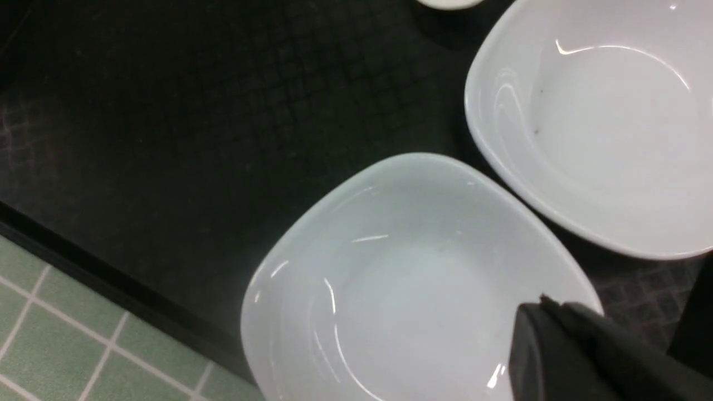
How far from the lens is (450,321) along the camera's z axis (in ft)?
0.70

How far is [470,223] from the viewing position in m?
0.21

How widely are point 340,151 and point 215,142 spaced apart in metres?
0.06

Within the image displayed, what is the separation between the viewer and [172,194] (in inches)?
9.85

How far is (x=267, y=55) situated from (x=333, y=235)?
0.10 m

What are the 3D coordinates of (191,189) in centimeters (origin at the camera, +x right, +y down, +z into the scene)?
(-8.7, -1.0, 25.0)

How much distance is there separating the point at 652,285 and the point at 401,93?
140 millimetres

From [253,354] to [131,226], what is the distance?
9.9cm

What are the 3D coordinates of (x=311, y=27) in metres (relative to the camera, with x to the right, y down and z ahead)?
(-0.029, -0.094, 0.261)

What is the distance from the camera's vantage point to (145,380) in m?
0.23

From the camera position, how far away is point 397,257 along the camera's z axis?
0.733ft

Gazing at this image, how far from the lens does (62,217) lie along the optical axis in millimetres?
254

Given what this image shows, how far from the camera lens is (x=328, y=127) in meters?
0.25

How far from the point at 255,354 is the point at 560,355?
0.14 m

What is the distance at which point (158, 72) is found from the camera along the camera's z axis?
10.48 inches

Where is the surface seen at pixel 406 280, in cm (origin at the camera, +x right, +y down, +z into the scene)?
(1.7, 3.1, 22.1)

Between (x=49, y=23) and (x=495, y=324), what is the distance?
0.29 metres

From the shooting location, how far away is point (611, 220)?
202 millimetres
